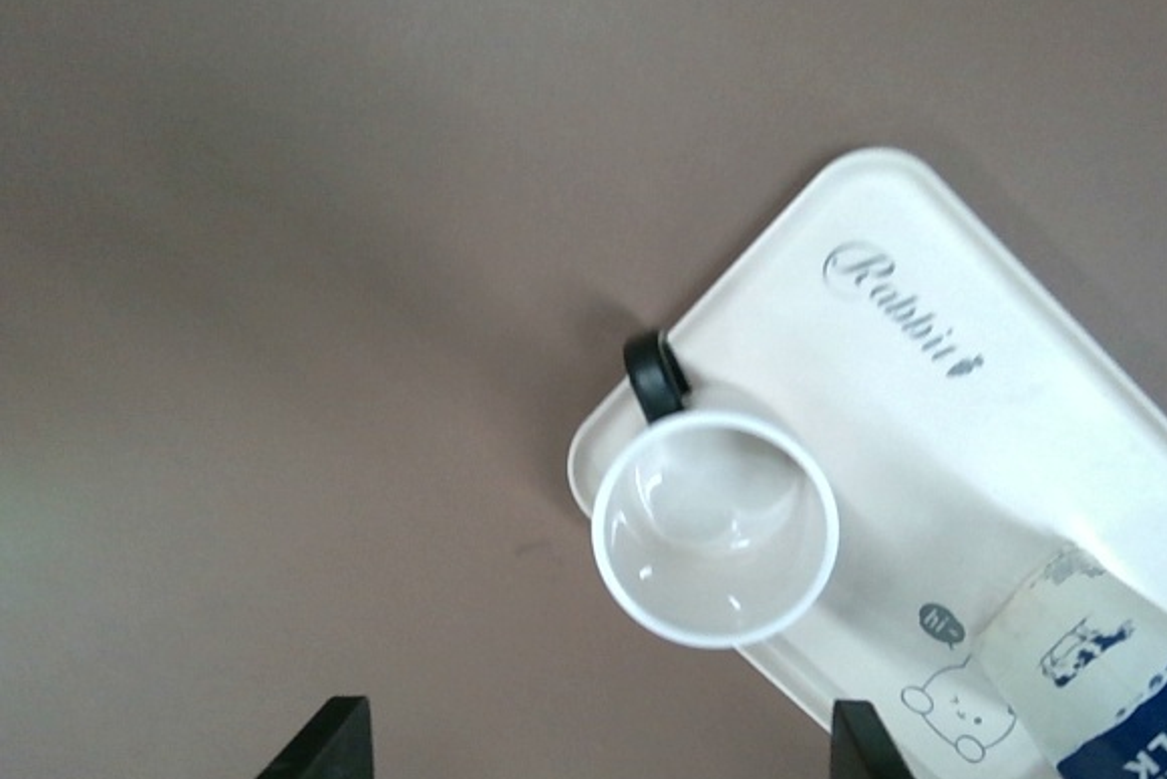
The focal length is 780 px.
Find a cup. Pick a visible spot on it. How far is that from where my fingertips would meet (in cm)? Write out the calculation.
Where the fingertips would meet: pixel (601, 742), depth ≈ 16.4 cm
Cup: pixel (713, 524), depth ≈ 39.1 cm
Ahead = object depth − fingertip depth = 39.1 − 16.4 = 22.7 cm
Right of the fingertips ≈ 4.2 cm
Down from the fingertips ≈ -2.4 cm
Straight-line distance = √(ahead² + right² + down²) = √(22.7² + 4.2² + (-2.4)²) = 23.2 cm
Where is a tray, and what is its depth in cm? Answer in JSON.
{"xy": [1087, 417], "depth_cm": 36.5}
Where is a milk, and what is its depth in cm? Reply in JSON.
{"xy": [1157, 731], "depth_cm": 26.5}
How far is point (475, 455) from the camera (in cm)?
39.5
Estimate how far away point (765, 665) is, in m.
0.408
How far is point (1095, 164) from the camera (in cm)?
34.0
